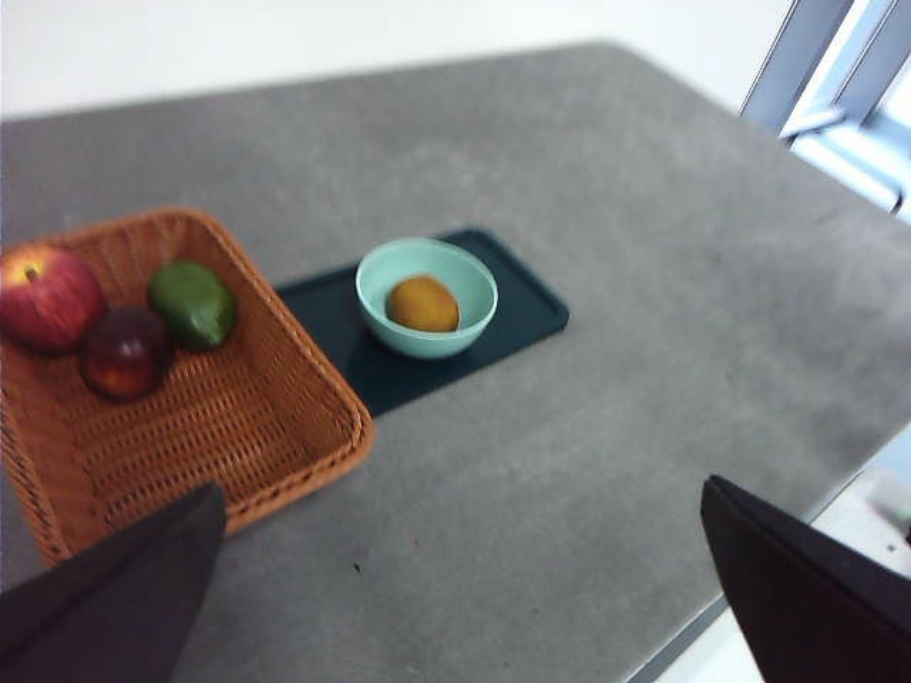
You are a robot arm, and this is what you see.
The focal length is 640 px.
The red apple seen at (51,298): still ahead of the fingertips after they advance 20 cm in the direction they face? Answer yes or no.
Yes
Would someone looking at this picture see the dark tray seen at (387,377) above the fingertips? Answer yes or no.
Yes.
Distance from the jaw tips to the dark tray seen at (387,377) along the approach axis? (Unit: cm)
Approx. 39.1 cm.
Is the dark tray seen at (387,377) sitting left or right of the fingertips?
Left, no doubt.
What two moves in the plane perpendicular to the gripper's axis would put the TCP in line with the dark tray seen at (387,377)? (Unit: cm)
To center the dark tray seen at (387,377) on the tool axis, the gripper moves 6.7 cm left and 14.6 cm down.
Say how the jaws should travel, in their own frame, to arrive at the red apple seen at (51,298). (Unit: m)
Go 0.285 m left, 0.056 m down and 0.323 m forward.
